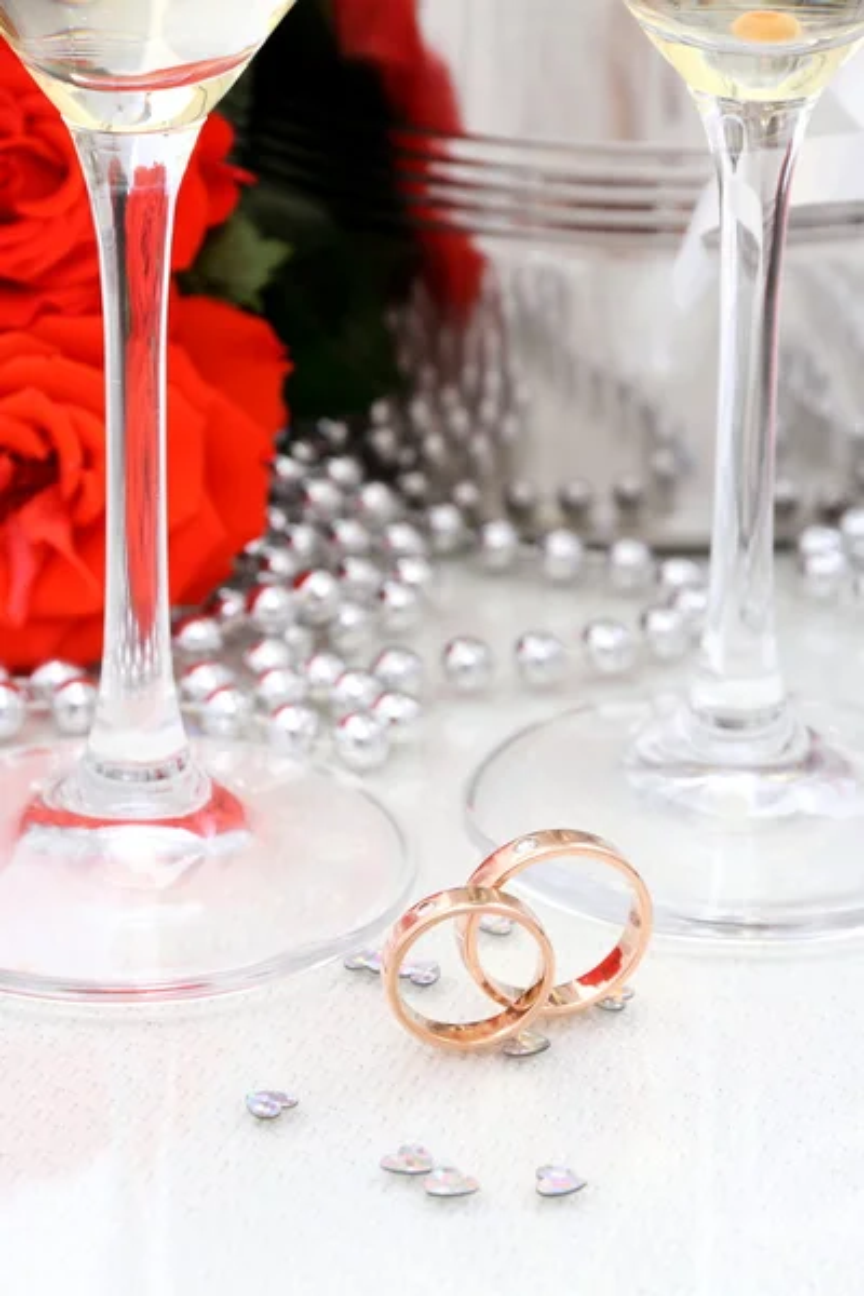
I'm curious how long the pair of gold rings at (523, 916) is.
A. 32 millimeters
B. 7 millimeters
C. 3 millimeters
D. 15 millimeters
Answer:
A
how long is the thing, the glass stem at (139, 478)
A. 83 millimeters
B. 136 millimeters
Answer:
A
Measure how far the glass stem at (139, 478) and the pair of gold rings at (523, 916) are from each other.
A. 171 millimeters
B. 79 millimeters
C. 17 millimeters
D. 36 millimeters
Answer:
B
